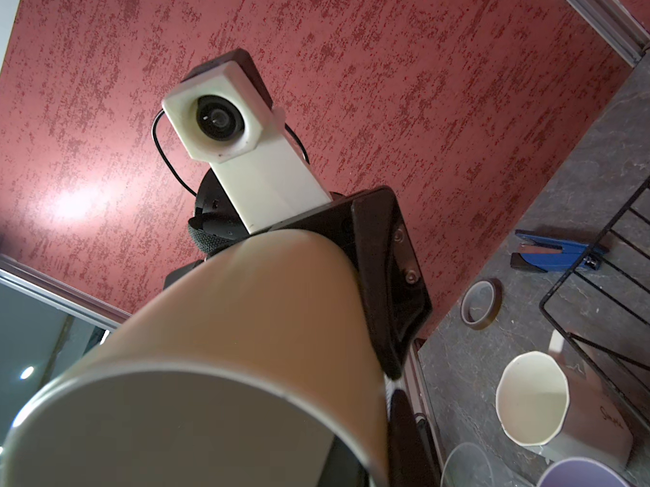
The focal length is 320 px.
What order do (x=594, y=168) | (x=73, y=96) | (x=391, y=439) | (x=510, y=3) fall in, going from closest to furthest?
(x=391, y=439) < (x=594, y=168) < (x=510, y=3) < (x=73, y=96)

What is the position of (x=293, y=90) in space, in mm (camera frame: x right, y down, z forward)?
(-56, -270, 610)

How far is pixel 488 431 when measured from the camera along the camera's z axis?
0.455 metres

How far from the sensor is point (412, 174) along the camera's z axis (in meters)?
0.647

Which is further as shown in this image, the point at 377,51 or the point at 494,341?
the point at 377,51

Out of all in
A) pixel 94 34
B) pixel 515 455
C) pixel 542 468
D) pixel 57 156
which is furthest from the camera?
pixel 57 156

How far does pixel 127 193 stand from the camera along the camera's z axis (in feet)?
2.330

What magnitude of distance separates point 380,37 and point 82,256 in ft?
2.435

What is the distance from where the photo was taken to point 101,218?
73.4cm

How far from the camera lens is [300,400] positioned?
0.207ft

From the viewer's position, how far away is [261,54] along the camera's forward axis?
0.594 metres

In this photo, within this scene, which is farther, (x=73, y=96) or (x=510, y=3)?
(x=73, y=96)

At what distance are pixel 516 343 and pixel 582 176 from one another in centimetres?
29.0

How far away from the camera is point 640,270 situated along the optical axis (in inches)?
13.54

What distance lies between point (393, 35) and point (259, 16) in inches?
9.42

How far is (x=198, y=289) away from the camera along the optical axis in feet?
0.273

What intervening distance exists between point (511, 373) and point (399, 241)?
29.0 cm

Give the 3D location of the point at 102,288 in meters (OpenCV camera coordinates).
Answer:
(-0.478, 0.089, 0.796)

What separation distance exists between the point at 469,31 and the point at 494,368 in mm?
555

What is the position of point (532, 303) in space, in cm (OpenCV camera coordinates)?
(33.1, 9.0, 47.8)

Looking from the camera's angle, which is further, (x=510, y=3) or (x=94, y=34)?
(x=94, y=34)

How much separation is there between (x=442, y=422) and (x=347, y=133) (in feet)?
1.718

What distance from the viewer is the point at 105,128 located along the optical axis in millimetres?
666
